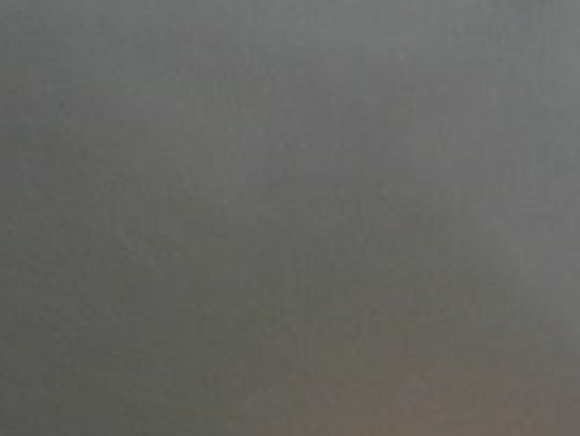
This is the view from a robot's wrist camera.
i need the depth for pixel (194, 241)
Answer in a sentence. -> Pixel (194, 241) is at a depth of 15.4 cm.
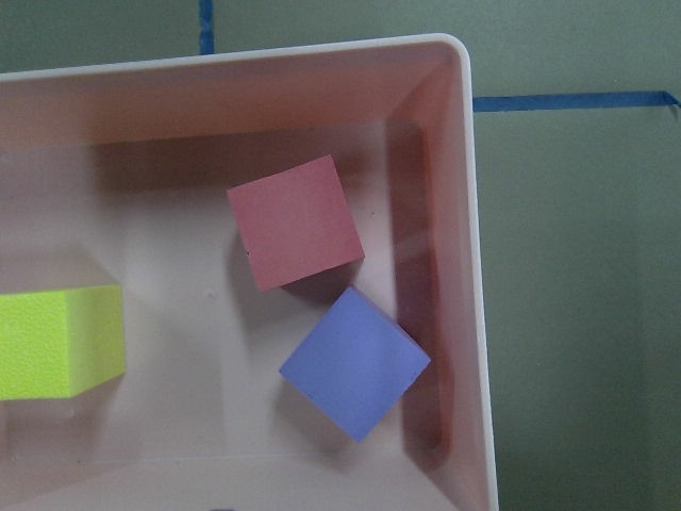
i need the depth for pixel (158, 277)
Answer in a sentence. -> Pixel (158, 277) is at a depth of 34.0 cm.
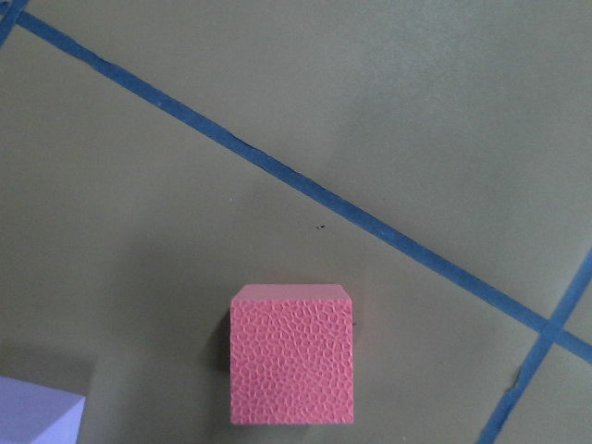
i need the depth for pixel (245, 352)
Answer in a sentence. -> Pixel (245, 352) is at a depth of 21.1 cm.
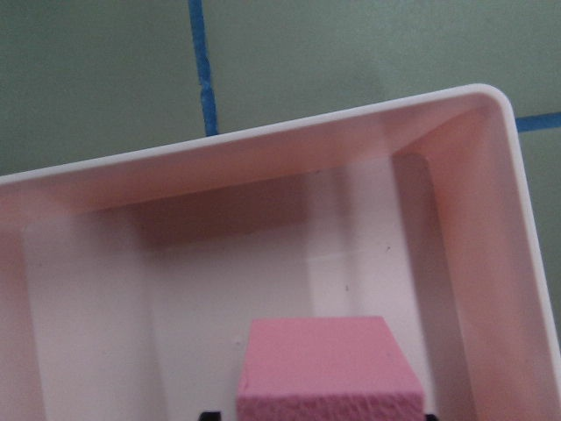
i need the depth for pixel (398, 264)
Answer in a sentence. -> Pixel (398, 264) is at a depth of 27.7 cm.
